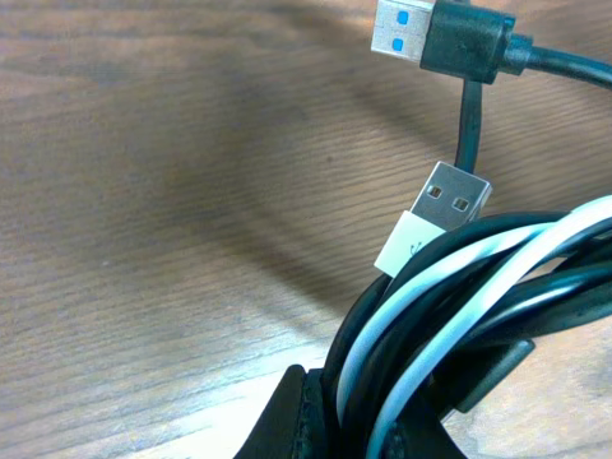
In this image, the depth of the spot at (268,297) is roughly two hundred four millimetres.
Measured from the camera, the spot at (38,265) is one hundred ninety-three millimetres away.
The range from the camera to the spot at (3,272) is one hundred ninety-two millimetres.
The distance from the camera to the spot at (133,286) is one hundred ninety-seven millimetres.
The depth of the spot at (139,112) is two hundred six millimetres.
